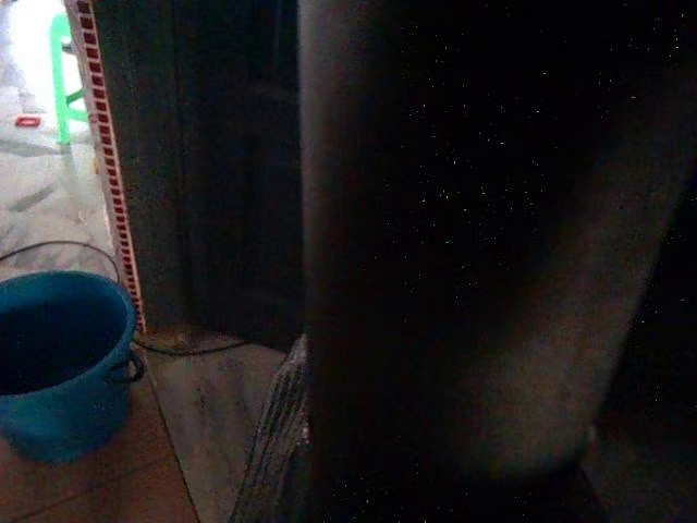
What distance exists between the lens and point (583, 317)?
0.199 ft

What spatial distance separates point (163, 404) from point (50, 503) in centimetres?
21.3

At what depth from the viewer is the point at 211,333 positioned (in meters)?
0.982

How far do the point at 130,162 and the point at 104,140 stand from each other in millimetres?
49

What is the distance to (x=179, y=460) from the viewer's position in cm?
78.4

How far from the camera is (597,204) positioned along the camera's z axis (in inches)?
2.08

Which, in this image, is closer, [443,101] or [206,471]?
[443,101]

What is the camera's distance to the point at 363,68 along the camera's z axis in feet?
0.171

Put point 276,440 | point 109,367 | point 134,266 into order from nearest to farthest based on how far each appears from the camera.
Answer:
point 276,440
point 109,367
point 134,266

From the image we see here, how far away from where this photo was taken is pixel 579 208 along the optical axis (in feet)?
0.173

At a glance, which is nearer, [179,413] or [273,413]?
[273,413]

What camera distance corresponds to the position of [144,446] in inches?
30.96

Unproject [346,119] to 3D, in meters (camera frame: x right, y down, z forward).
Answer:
(0.000, -0.017, 0.056)

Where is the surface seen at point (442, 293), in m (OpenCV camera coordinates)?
(0.012, 0.005, 0.056)

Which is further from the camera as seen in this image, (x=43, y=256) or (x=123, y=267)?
(x=43, y=256)

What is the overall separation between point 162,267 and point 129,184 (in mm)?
196

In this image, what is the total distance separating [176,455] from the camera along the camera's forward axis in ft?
2.584

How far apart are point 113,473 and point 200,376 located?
0.712 ft

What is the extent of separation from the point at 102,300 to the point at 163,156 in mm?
276

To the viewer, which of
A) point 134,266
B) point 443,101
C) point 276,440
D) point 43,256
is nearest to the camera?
point 443,101

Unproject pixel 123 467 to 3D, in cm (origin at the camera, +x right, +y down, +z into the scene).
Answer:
(-38.6, 36.1, 76.1)

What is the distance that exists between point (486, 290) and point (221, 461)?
85.4 centimetres

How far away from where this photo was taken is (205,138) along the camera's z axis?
0.681m
